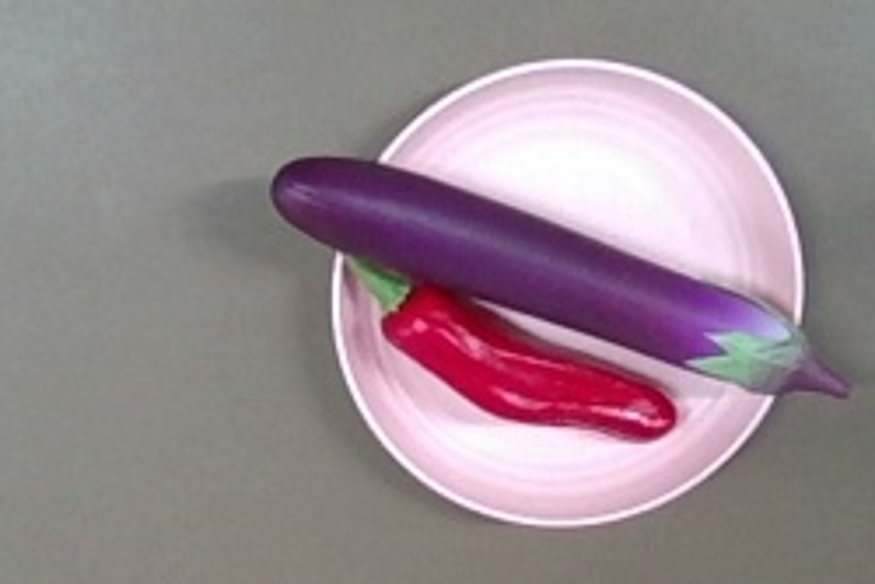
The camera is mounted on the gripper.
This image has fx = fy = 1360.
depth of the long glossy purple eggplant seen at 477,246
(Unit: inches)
20.9in
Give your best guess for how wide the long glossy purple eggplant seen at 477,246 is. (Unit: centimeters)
3.6cm
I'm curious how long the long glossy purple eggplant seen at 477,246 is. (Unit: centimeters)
24.6cm
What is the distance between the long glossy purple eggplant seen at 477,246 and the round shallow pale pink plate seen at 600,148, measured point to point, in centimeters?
9.1cm
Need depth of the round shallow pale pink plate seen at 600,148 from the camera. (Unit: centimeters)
58.1cm
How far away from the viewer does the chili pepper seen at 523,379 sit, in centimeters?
56.4cm
